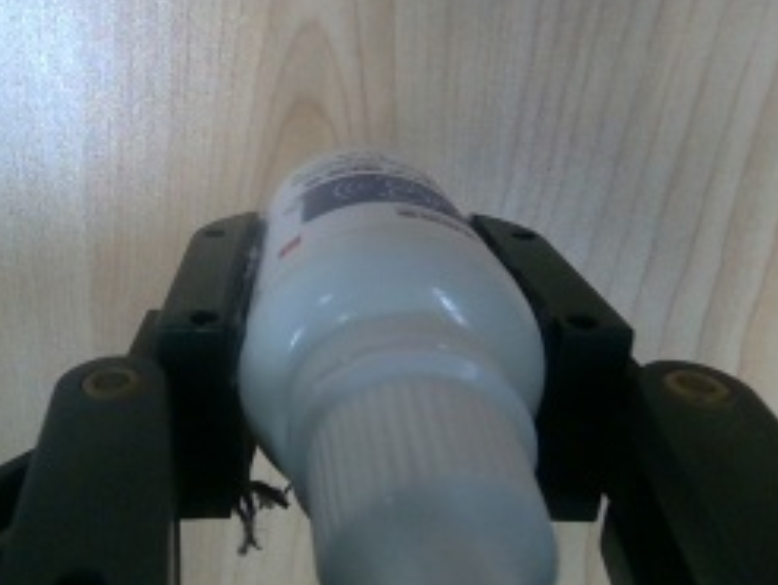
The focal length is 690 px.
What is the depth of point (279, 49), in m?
0.137
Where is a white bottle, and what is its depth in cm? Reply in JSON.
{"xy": [393, 358], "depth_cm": 6.4}
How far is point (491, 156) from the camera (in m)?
0.148
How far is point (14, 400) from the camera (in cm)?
16.0
